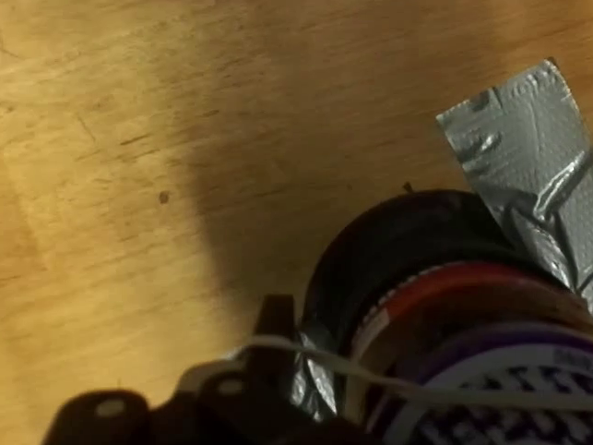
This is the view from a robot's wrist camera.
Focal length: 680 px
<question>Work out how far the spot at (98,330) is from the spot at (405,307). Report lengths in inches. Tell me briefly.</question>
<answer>It comes to 5.9 inches.</answer>
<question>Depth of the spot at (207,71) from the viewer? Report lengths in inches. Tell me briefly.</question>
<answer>10.1 inches, roughly.</answer>
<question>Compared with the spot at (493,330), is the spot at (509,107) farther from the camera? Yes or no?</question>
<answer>Yes</answer>
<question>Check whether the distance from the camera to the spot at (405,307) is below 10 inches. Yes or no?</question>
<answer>Yes</answer>
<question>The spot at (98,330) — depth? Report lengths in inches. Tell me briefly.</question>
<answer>Around 10.7 inches.</answer>
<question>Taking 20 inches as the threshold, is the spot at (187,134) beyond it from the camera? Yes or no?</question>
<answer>No</answer>
